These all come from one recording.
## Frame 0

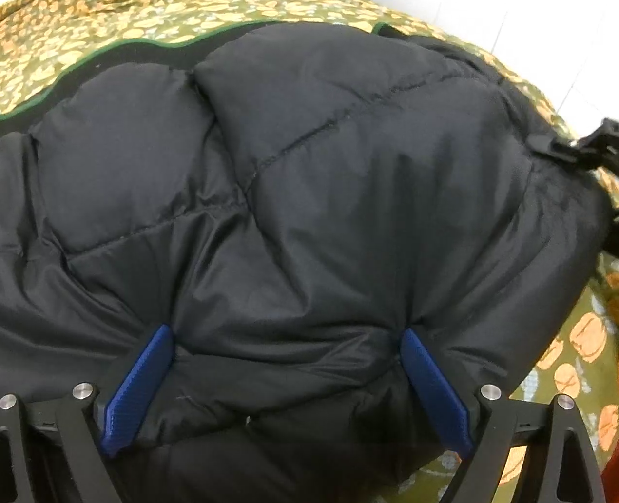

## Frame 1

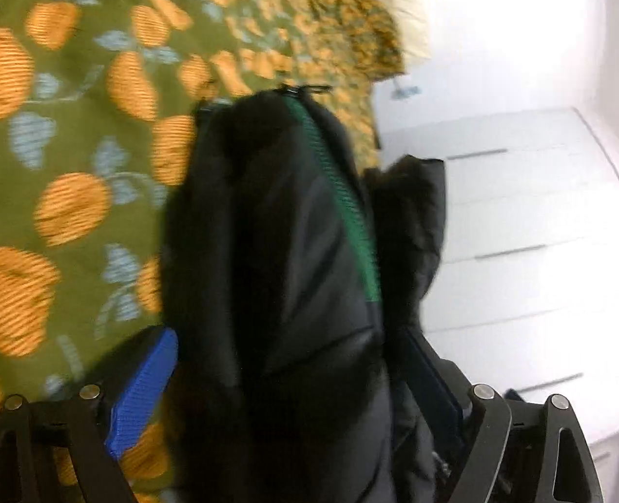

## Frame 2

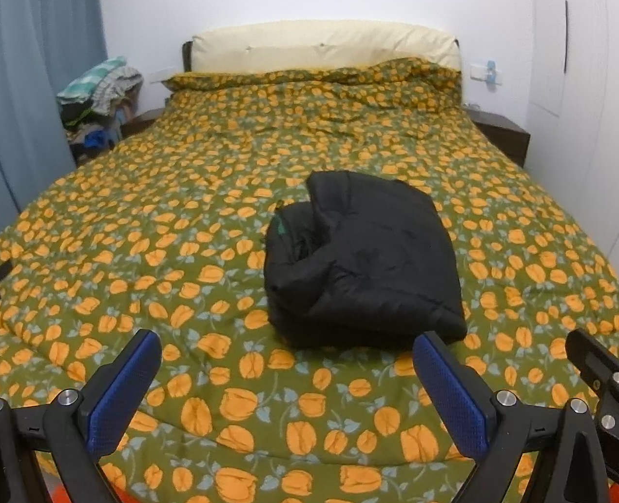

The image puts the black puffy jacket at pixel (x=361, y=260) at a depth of 33.8cm.
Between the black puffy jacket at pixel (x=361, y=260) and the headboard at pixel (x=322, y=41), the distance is 152.9cm.
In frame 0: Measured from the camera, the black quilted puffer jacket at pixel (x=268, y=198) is 10.4cm away.
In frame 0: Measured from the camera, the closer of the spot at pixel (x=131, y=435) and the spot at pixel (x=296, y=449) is the spot at pixel (x=131, y=435).
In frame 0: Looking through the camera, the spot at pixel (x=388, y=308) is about 10.2cm away.
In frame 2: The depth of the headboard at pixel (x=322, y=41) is 134.9cm.
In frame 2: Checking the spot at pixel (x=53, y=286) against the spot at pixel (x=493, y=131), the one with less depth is the spot at pixel (x=53, y=286).
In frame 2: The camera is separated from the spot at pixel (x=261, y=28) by 136.4cm.
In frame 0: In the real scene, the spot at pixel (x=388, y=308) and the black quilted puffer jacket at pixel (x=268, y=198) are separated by 5.7cm, point to point.
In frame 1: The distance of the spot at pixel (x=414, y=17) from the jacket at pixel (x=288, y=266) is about 178.9cm.
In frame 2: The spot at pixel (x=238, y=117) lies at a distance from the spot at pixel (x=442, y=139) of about 87.9cm.
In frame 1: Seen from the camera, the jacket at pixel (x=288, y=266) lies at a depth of 9.9cm.
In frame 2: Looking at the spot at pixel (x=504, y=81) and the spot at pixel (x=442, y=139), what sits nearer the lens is the spot at pixel (x=442, y=139).
